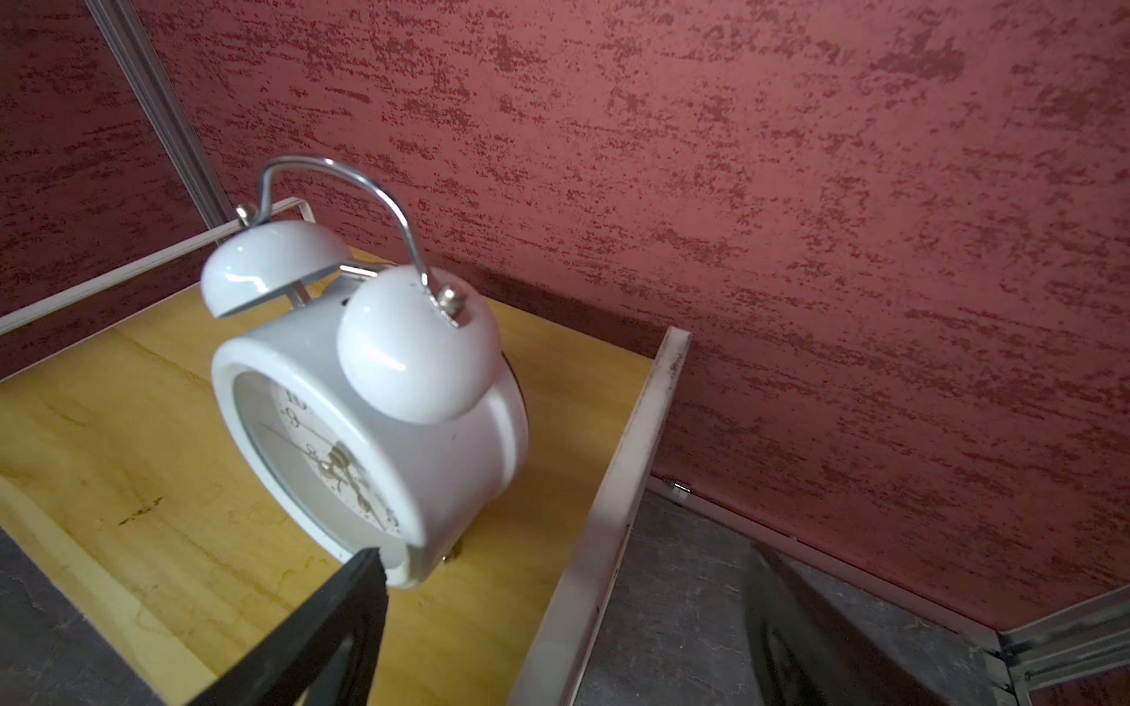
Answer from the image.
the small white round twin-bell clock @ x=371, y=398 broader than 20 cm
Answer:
No.
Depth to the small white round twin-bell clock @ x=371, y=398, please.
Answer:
86 mm.
